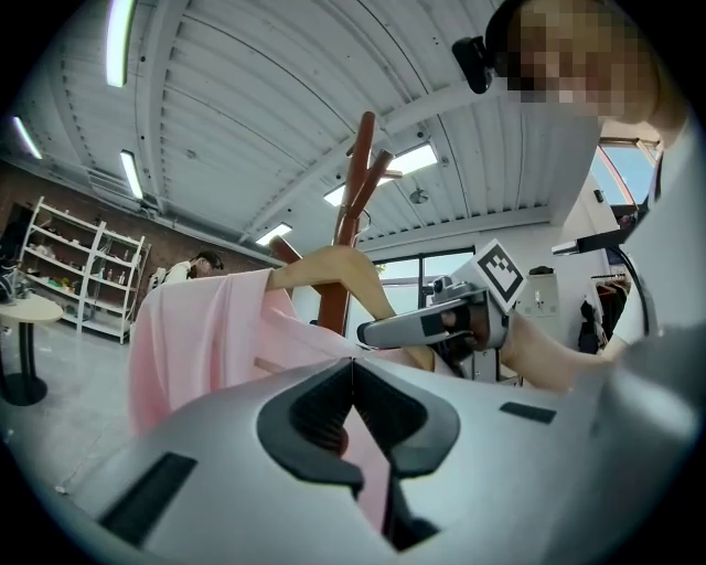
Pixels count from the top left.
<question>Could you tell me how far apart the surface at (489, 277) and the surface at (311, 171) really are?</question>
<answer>2.10 meters</answer>
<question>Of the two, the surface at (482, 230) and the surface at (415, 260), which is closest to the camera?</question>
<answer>The surface at (482, 230)</answer>
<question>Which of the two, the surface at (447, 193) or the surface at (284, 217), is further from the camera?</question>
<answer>The surface at (284, 217)</answer>
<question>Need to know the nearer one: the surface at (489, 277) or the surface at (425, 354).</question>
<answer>The surface at (489, 277)</answer>
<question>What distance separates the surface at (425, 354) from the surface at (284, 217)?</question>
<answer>3.40 meters</answer>
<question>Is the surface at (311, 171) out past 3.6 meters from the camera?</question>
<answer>No</answer>
